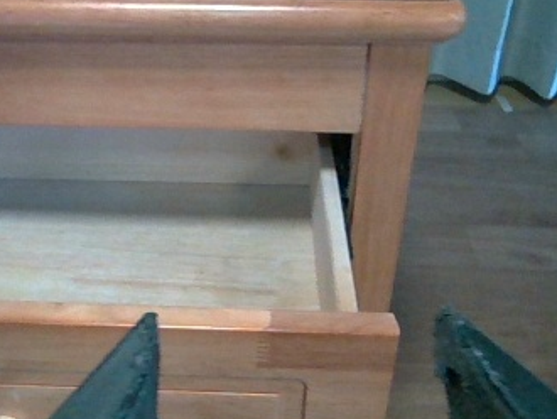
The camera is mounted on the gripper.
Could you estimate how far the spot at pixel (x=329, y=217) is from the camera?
The camera is 0.426m from the spot at pixel (x=329, y=217).
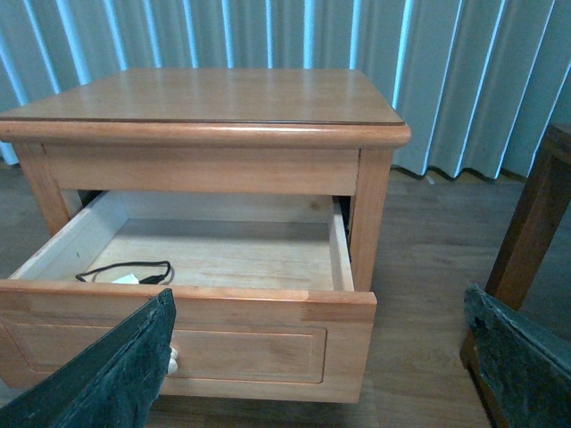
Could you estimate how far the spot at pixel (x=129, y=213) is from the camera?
The camera is 0.595m from the spot at pixel (x=129, y=213).
